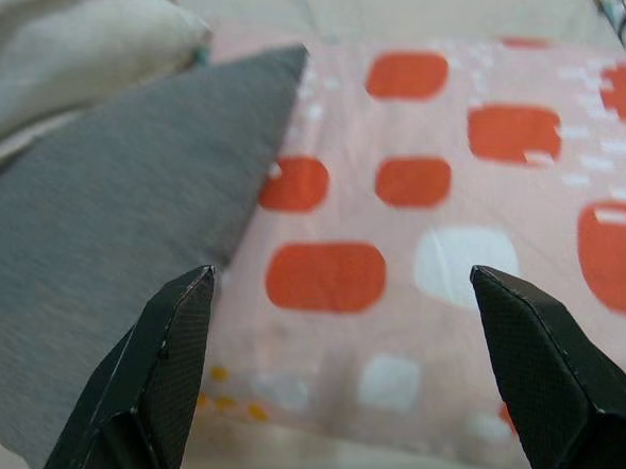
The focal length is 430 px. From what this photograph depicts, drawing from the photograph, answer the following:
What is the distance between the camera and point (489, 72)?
318mm

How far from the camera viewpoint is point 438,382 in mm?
260

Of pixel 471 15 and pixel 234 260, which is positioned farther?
pixel 471 15

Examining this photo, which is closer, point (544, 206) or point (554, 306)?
point (554, 306)

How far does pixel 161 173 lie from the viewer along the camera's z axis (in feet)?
0.788

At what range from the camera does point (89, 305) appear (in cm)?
21.6

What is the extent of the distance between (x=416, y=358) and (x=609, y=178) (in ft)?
0.514

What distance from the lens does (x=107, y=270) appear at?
221 mm

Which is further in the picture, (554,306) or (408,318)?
(408,318)

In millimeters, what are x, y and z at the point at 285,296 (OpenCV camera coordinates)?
(-18, 40, 282)

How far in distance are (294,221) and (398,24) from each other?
0.470 metres

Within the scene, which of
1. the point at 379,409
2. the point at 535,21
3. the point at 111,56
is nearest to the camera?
the point at 379,409

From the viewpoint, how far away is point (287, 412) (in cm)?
29.9

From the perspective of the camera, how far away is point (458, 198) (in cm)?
26.7

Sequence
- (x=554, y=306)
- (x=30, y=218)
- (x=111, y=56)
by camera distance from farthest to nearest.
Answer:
(x=111, y=56) → (x=30, y=218) → (x=554, y=306)

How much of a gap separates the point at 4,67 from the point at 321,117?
206 millimetres

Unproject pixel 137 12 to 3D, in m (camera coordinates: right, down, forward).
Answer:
(-0.149, -0.189, 0.360)

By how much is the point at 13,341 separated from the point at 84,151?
0.110 metres

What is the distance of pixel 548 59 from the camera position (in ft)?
1.039

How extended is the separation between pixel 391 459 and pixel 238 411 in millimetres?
127

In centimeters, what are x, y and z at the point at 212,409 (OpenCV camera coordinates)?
(-7.3, 12.8, 31.7)

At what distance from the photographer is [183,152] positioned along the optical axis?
0.247 meters

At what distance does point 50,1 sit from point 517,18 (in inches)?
23.52
